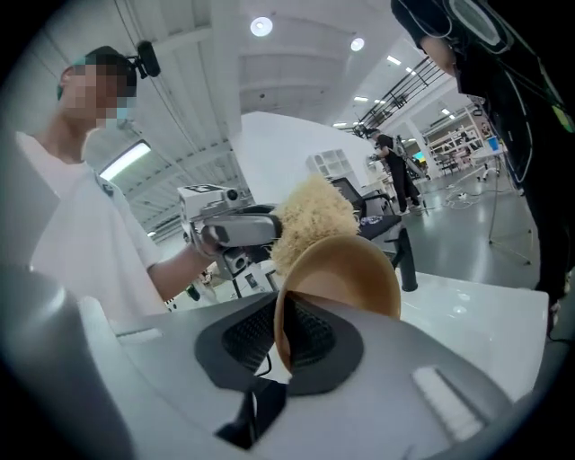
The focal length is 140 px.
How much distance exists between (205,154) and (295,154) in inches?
75.45

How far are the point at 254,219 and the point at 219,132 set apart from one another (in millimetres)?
2693

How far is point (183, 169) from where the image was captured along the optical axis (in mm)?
2093

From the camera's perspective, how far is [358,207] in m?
1.367

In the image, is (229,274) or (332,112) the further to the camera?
(332,112)

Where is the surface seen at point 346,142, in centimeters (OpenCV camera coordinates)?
(176.1, -241.9, 335.3)

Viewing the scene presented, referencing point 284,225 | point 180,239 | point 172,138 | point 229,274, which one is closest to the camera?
point 284,225

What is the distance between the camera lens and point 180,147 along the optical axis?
1.785 metres

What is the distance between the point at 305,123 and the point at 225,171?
250.6 cm

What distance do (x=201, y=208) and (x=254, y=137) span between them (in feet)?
10.778

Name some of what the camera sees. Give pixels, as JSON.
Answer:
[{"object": "small tan bowl", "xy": [350, 269]}, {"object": "scrubber", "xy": [311, 215]}]

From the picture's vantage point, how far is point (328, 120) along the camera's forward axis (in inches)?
250.41

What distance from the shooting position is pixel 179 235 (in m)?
4.124

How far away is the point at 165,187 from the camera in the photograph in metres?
2.482

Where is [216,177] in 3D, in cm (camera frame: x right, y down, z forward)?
(-182.4, -130.5, 329.0)

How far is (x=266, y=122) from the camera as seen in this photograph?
9.439 ft

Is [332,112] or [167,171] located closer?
[167,171]

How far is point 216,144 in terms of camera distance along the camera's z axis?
2186 mm
